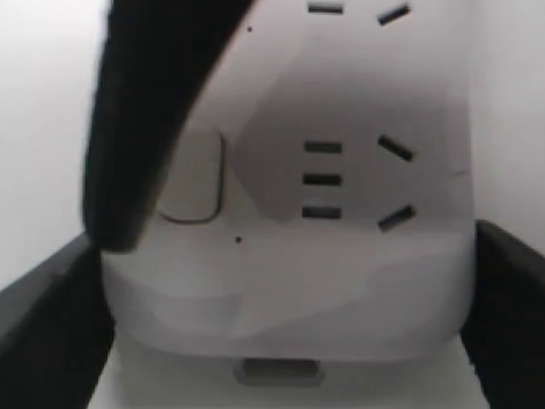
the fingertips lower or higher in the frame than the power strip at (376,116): lower
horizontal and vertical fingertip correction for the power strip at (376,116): 1.7 centimetres to the right, then 3.7 centimetres up
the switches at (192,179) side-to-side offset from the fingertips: 1.8 centimetres to the left
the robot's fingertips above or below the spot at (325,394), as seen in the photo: above
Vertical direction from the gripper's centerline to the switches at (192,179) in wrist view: up
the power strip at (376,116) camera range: 10.9 centimetres
